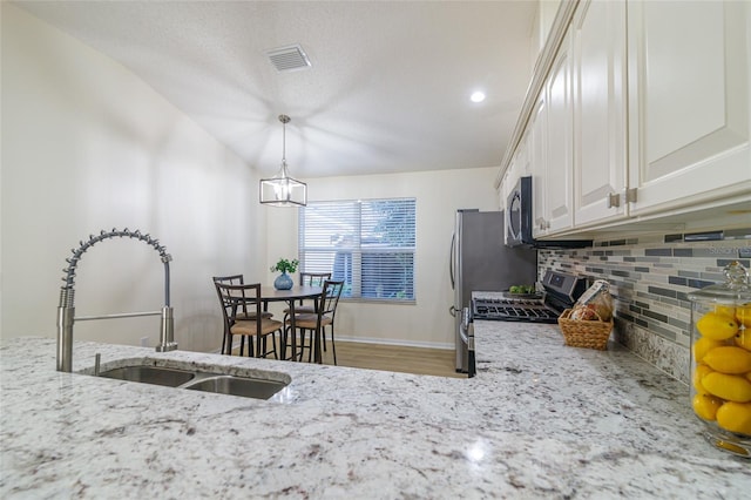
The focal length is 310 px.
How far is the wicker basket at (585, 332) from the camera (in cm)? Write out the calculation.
Endpoints: (557, 322), (610, 338)
True size: about 21.9 cm
Size in pixels = sqrt((610 - 557)^2 + (338 - 322)^2) = 55 px
Distance = focal length * true size / size in pixels = 310 * 21.9 / 55 = 123.4 cm
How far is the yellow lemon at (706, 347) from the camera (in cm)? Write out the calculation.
Endpoints: (696, 361), (719, 341)
True size: about 6.3 cm
Size in pixels = sqrt((719 - 696)^2 + (361 - 341)^2) = 30 px
Distance = focal length * true size / size in pixels = 310 * 6.3 / 30 = 65.1 cm
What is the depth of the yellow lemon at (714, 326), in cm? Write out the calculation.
Endpoints: (696, 322), (737, 332)
True size: about 8.2 cm
Size in pixels = sqrt((737 - 696)^2 + (332 - 322)^2) = 42 px
Distance = focal length * true size / size in pixels = 310 * 8.2 / 42 = 60.5 cm
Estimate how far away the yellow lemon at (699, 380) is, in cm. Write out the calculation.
Endpoints: (702, 364), (699, 393)
True size: about 6.0 cm
Size in pixels = sqrt((702 - 699)^2 + (393 - 364)^2) = 29 px
Distance = focal length * true size / size in pixels = 310 * 6.0 / 29 = 64.1 cm
